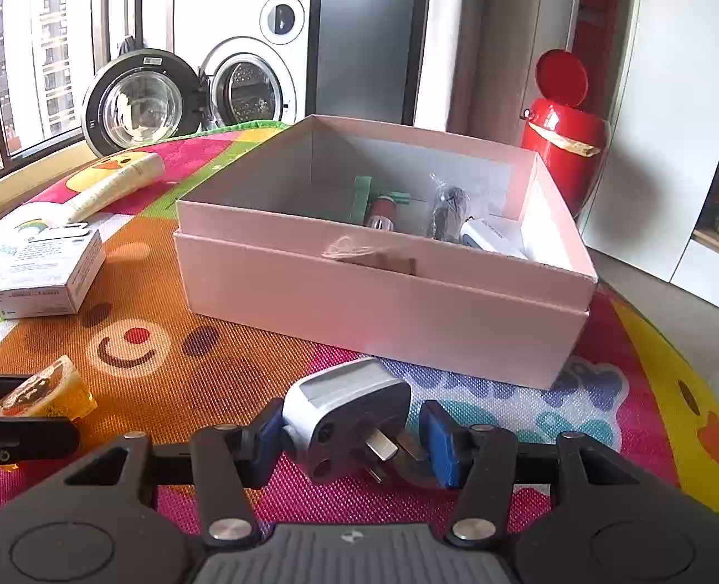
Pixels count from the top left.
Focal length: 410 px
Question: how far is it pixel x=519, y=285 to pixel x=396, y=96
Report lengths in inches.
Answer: I'd say 44.6in.

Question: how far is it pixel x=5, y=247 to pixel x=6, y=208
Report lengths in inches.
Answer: I'd say 72.2in.

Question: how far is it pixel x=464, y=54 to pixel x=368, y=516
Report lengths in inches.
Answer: I'd say 48.5in.

